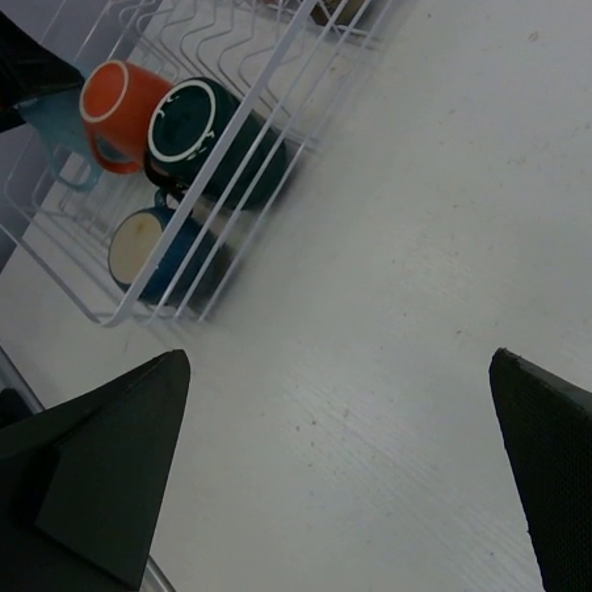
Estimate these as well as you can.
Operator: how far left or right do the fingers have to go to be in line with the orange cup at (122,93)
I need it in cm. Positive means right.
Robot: -17.5
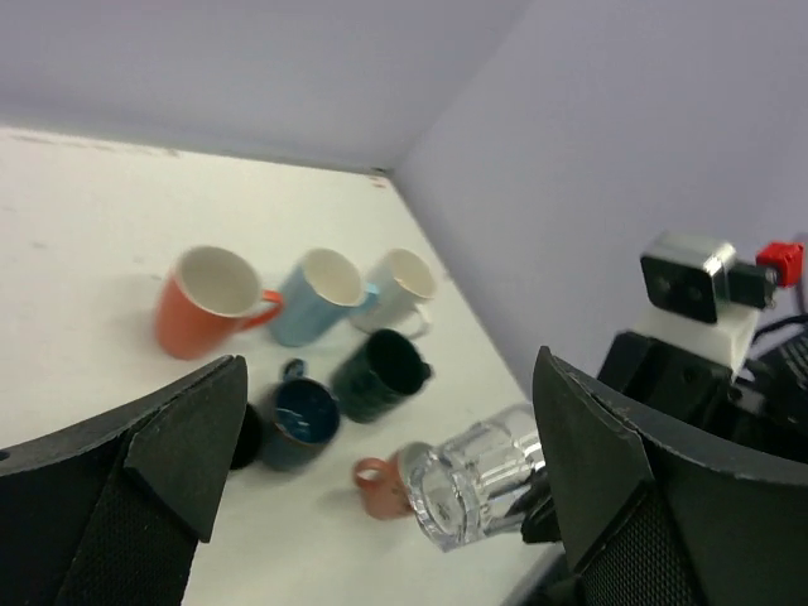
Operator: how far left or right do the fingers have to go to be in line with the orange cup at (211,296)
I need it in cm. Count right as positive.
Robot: -18.9
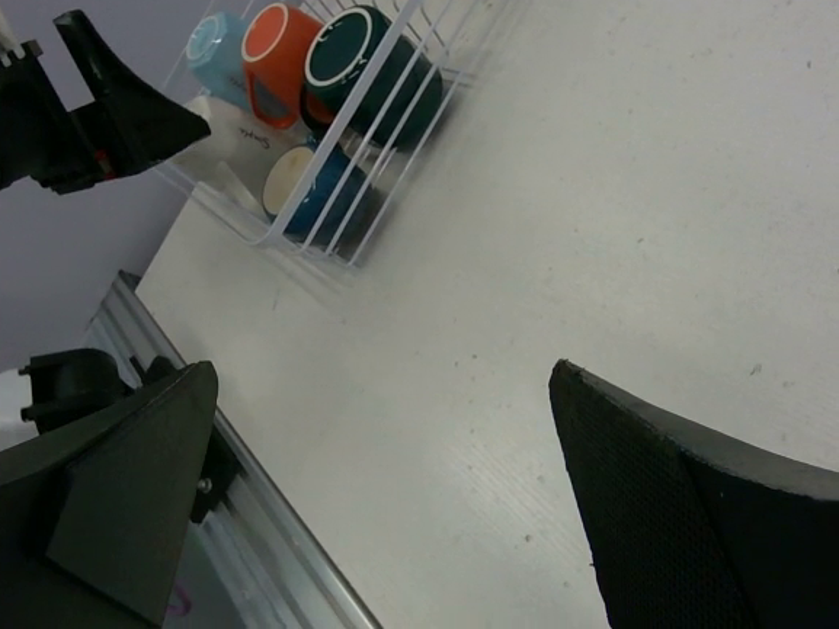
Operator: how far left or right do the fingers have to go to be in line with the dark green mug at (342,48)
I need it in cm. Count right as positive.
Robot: -3.2
